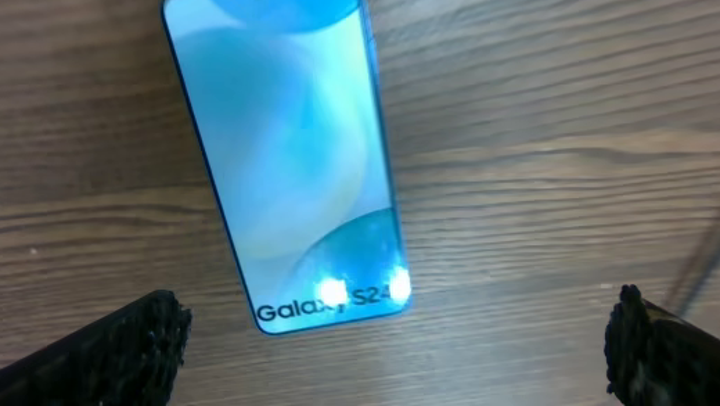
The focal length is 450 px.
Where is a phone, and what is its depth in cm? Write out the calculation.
Position in the image: (267, 32)
Endpoints: (208, 165), (383, 133)
Size in the image = √((383 − 208)² + (165 − 133)²) = 178 px
Actual size ≈ 7.2 cm
Distance from the camera = focal length × actual size ÷ size in the image = 450 × 7.2 ÷ 178 = 18.2 cm
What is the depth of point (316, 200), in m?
0.192
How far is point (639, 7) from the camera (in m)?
0.190
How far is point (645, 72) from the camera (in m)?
0.199
